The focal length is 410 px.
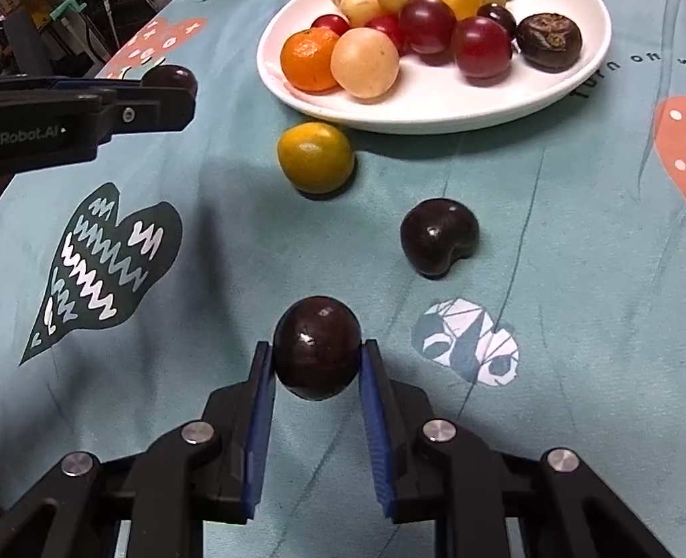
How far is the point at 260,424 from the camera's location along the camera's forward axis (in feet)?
0.299

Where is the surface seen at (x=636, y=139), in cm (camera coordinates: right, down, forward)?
(16.9, -7.5, 18.1)

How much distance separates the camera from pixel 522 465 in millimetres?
75

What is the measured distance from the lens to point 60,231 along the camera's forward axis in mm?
284

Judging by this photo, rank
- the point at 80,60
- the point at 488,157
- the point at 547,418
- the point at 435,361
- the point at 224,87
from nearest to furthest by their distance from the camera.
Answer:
the point at 547,418 < the point at 435,361 < the point at 488,157 < the point at 224,87 < the point at 80,60

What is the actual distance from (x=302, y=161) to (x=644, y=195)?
18.2 cm

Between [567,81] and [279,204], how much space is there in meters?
0.172

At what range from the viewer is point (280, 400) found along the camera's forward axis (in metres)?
0.176

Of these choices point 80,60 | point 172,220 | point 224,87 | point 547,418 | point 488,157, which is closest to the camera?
point 547,418

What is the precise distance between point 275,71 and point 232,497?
26.6 cm

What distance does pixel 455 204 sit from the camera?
0.174 m

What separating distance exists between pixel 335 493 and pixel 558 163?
0.191m

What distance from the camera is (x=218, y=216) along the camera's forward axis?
237 millimetres

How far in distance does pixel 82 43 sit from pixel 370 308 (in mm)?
2582

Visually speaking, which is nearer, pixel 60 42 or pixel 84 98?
pixel 84 98

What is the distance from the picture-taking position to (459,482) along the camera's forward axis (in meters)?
0.066

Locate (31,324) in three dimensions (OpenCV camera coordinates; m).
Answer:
(-0.236, 0.039, 0.247)

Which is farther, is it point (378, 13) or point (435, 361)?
point (378, 13)

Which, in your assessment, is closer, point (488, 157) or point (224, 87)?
point (488, 157)

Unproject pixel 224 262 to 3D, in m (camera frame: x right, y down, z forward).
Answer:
(-0.065, -0.009, 0.219)

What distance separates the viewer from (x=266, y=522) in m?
0.152

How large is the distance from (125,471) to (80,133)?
0.087m

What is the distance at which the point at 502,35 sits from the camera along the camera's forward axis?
0.195 m
